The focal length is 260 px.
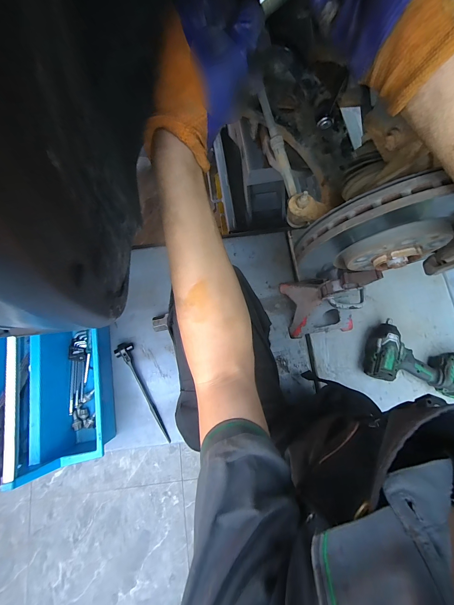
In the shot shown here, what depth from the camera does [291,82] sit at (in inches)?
19.95

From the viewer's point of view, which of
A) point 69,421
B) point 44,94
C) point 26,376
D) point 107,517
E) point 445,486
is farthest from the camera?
point 107,517

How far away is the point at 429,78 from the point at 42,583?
79.89 inches

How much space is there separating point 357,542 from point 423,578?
3.2 centimetres

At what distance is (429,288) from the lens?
80.6 centimetres

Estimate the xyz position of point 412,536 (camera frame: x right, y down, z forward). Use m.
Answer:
(0.109, 0.137, 0.151)

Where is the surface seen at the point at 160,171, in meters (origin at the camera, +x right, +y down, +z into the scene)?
(-0.059, -0.116, 0.229)

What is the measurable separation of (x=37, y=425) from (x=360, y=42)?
32.42 inches

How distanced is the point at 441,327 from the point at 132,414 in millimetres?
947

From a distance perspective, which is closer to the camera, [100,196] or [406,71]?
[406,71]

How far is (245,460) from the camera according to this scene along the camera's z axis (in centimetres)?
22.6

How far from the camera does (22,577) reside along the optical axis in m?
1.173

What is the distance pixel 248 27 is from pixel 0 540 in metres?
1.958

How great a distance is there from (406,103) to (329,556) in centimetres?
34.1

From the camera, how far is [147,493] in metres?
1.314

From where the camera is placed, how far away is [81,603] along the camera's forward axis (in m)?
1.203

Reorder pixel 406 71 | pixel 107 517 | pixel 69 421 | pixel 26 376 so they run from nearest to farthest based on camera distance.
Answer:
pixel 406 71, pixel 26 376, pixel 69 421, pixel 107 517

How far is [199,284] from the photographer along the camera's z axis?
0.261m

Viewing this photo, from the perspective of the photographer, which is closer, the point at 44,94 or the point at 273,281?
the point at 44,94

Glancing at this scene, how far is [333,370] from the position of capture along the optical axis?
2.439ft

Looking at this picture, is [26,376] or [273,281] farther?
[273,281]

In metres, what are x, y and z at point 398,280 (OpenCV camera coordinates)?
(0.529, -0.067, 0.794)

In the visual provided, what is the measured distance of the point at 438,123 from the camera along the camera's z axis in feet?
0.718
